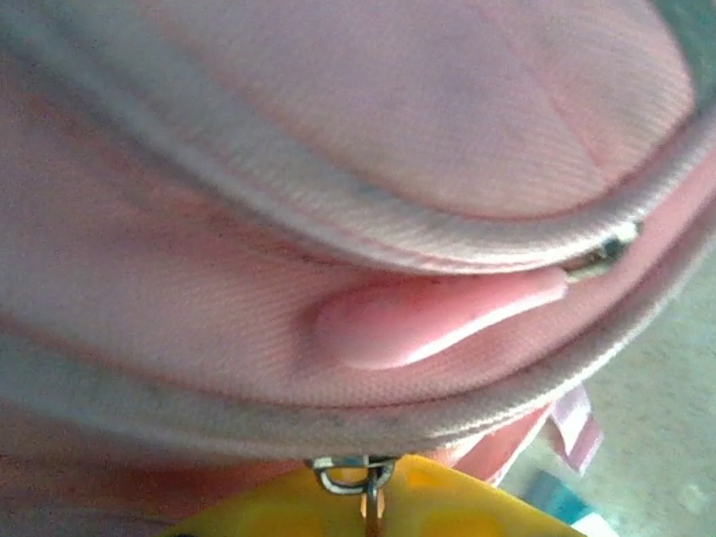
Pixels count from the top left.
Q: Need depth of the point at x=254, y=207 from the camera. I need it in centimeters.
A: About 7 centimeters
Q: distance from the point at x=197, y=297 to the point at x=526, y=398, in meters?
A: About 0.06 meters
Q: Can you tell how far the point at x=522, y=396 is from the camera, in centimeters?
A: About 9 centimeters
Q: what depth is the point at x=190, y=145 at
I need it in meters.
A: About 0.06 meters
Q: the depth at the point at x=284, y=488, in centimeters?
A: About 7 centimeters
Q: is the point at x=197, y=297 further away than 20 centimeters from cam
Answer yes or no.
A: No
